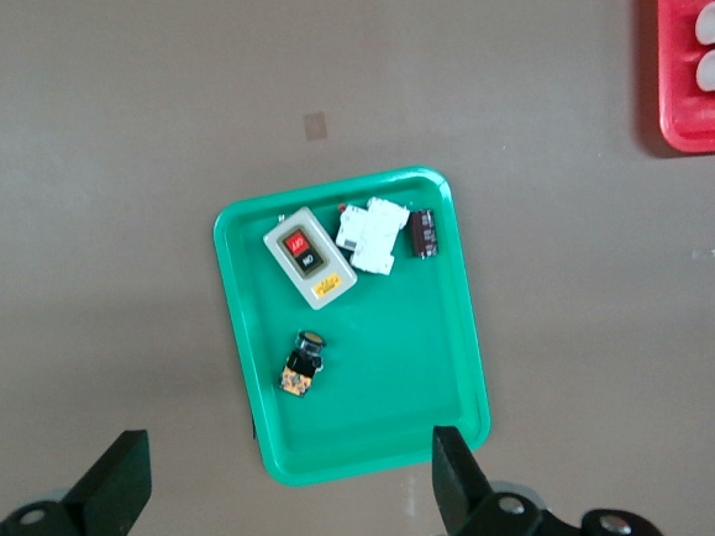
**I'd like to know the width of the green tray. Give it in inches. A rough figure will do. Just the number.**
10

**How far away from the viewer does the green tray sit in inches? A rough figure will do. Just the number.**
22

